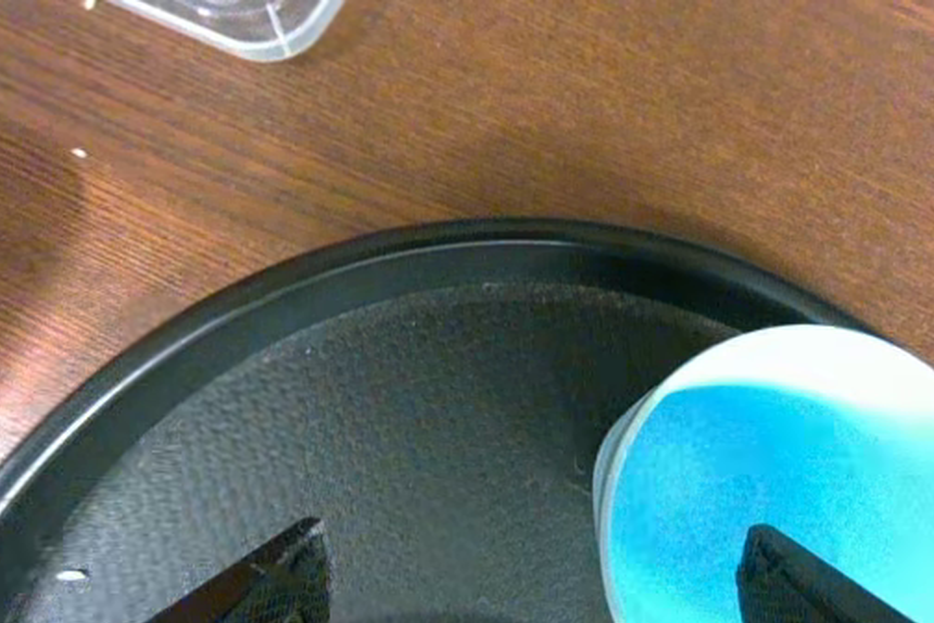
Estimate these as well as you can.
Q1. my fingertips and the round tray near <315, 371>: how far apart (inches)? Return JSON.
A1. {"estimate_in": 4.8}

